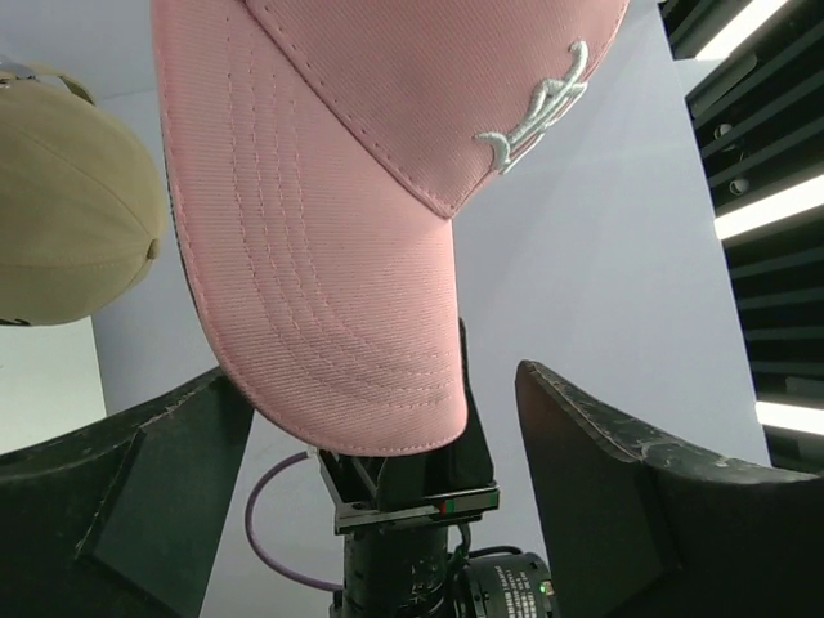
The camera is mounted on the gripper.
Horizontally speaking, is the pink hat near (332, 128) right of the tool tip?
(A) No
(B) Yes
A
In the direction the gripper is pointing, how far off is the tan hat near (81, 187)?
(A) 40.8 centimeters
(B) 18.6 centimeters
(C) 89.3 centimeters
B
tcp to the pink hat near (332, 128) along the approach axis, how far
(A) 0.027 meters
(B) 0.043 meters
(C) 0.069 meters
A
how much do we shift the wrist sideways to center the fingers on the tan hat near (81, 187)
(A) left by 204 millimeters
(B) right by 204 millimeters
A
